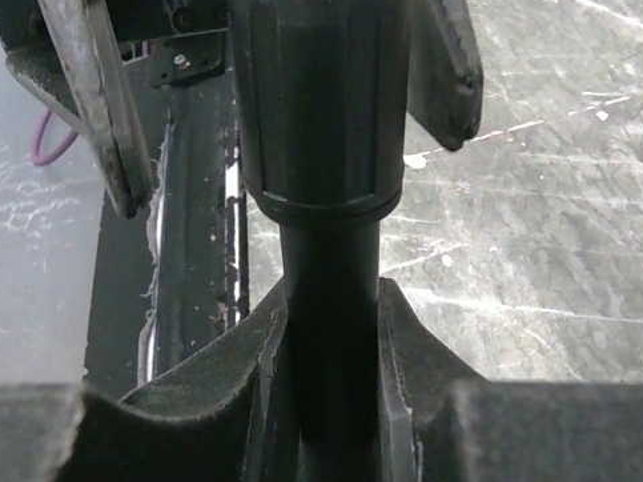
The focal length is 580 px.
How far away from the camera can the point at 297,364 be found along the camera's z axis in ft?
0.369

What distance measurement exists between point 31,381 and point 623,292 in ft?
1.286

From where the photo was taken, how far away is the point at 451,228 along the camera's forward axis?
0.365m

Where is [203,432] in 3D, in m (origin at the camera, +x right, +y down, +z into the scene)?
(-0.010, 0.017, 0.053)

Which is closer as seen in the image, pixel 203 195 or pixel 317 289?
pixel 317 289

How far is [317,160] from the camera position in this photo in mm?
78

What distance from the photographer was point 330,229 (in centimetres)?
8.5

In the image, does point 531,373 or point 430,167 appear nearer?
point 531,373

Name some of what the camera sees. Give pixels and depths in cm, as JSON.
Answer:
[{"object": "collar", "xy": [320, 60], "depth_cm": 6.9}]

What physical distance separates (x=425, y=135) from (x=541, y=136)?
0.261 ft

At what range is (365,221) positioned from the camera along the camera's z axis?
0.086 metres

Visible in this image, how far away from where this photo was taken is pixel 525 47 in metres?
0.411

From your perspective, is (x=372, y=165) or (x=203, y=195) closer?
(x=372, y=165)

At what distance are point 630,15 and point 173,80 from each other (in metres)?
0.370

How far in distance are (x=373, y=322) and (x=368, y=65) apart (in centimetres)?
5.0

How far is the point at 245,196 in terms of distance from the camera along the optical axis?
1.429 ft

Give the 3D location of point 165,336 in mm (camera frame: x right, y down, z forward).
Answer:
(-104, 63, 399)

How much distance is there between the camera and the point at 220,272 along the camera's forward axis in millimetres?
410
